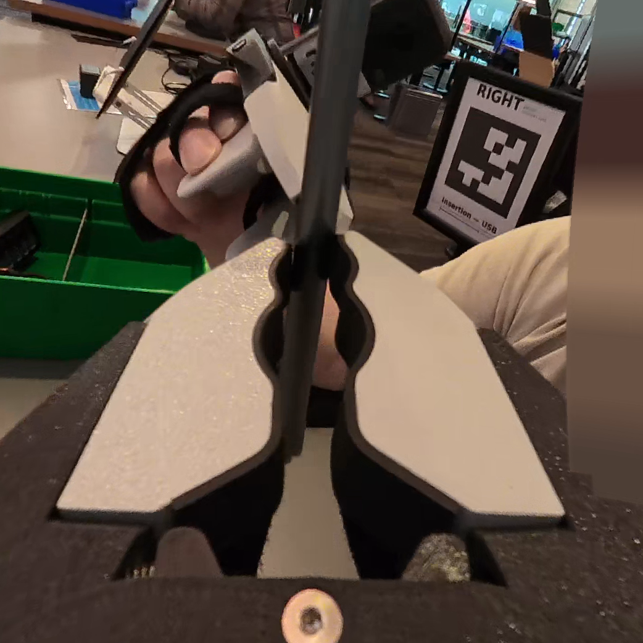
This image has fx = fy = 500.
Find the depth of the spot at (337, 558).
(A) 0.413 m (B) 0.237 m (C) 0.718 m (D) 0.136 m
A
the spot at (344, 62) or the spot at (170, 21) nearer to camera
(A) the spot at (344, 62) (B) the spot at (170, 21)
A
Which one is closer up, the spot at (132, 23) or the spot at (400, 335)?
(A) the spot at (132, 23) (B) the spot at (400, 335)
B
What is the direct line distance between the spot at (5, 153) and the spot at (170, 21)?
(A) 0.730 m (B) 1.439 m (C) 5.594 m (D) 2.838 m
B
I'm trying to figure out if the spot at (5, 153) or the spot at (545, 337) is closer to the camera. Which?
(A) the spot at (545, 337) (B) the spot at (5, 153)
A
Work out how far the spot at (545, 337) is from the spot at (344, 62).
(A) 0.579 m (B) 0.233 m (C) 0.367 m
C
